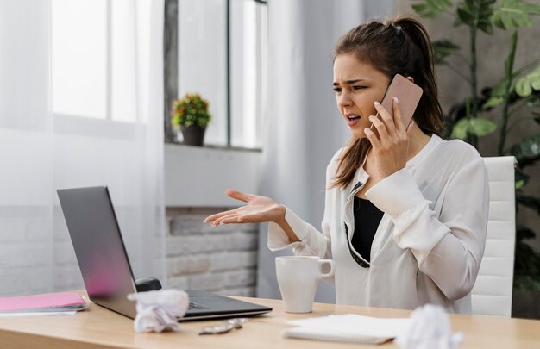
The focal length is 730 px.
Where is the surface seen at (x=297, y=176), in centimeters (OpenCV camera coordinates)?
(12, 1, 322)

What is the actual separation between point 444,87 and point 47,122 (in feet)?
7.17

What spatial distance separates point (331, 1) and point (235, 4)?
436 millimetres

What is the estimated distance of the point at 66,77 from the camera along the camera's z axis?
2355 mm

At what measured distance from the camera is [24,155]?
2.17m

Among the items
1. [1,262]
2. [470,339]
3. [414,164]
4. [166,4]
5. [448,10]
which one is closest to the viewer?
[470,339]

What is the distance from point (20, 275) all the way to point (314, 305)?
1140mm

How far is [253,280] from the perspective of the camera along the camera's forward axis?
3.30 m

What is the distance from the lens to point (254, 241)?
3324 millimetres

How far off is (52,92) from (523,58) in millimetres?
2274

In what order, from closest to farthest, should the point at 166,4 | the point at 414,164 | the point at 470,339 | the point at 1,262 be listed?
the point at 470,339
the point at 414,164
the point at 1,262
the point at 166,4

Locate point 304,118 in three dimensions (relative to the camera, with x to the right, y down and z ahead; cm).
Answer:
(15, -25, 324)

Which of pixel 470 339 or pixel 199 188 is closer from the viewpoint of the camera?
pixel 470 339

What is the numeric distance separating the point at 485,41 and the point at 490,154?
0.56 metres

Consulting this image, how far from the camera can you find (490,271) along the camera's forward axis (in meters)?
1.81

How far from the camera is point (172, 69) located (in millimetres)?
3014

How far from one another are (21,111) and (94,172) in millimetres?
331

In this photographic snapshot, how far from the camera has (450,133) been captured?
11.1 feet

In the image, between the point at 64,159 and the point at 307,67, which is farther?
the point at 307,67

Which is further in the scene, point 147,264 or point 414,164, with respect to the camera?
point 147,264

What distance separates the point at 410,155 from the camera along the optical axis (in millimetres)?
1734

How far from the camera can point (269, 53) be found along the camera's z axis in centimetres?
331

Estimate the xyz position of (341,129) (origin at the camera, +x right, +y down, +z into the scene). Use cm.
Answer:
(32, -20, 332)
